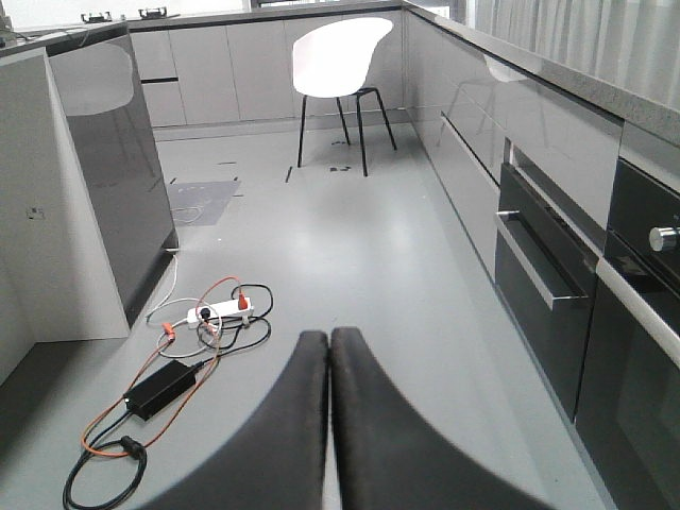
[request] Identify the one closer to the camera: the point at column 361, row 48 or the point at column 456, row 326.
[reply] point at column 456, row 326
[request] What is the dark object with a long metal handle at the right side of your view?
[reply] It looks like a built-in oven.
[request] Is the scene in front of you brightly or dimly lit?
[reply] Brightly lit
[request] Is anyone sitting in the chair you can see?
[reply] No, the chair is empty.
